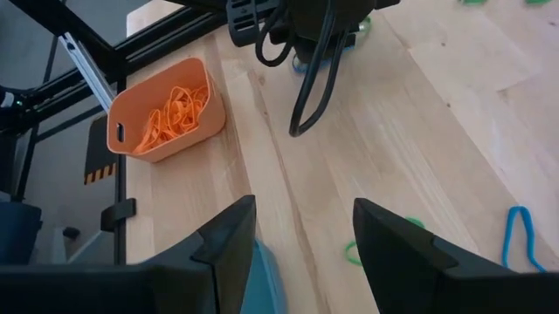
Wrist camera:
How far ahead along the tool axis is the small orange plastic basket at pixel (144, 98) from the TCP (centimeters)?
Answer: Ignoring sideways offset, the small orange plastic basket at pixel (144, 98) is ahead of the fingertips along the gripper's pointing direction by 31.6 centimeters.
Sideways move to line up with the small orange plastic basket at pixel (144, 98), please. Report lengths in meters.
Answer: Seen from the wrist camera, the small orange plastic basket at pixel (144, 98) is offset from the fingertips by 0.208 meters to the left.
